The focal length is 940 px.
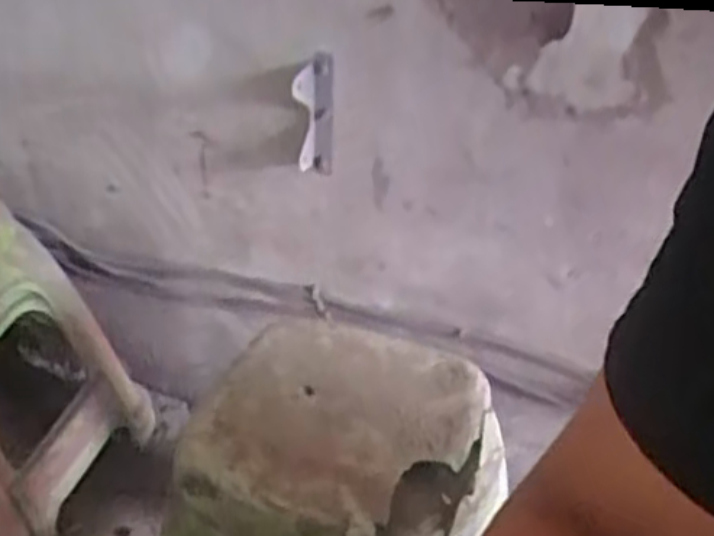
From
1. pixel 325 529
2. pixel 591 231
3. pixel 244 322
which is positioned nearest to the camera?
pixel 325 529

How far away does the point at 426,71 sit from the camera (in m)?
1.12

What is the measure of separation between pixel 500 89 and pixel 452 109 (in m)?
0.13

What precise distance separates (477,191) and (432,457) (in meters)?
0.37

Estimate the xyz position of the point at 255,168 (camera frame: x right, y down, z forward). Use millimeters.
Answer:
(-135, -132, 1247)

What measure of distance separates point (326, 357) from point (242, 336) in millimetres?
495

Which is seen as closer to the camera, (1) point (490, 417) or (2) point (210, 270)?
(1) point (490, 417)

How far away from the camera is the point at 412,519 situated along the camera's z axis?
2.881 ft

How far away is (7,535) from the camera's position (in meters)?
1.31

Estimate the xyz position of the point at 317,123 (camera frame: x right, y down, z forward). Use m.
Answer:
(-0.048, -0.178, 1.163)

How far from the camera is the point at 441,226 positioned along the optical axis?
1.22 m

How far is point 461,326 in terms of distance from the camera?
1.24m

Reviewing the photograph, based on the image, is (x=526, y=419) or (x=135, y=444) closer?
(x=526, y=419)

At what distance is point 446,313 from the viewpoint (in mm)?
1240

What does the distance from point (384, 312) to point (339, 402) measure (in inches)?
12.83

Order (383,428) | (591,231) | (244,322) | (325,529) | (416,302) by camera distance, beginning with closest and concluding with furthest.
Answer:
(325,529), (383,428), (591,231), (416,302), (244,322)

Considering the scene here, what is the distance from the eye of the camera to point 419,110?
1.13m

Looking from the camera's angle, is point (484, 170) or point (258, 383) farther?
point (484, 170)

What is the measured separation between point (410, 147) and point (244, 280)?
35.8cm

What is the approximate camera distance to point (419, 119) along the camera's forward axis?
1140 mm

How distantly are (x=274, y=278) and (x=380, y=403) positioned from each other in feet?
1.53

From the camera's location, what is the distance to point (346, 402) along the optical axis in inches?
37.51

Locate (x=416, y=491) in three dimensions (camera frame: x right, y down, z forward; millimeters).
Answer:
(56, 211, 894)
